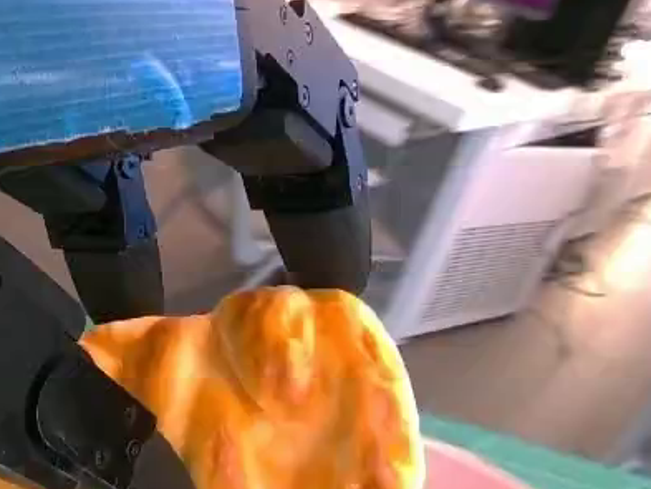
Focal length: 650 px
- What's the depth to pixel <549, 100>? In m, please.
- 1.518 m
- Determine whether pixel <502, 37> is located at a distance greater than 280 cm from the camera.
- no
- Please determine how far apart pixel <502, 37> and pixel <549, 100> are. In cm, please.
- 40.0 cm
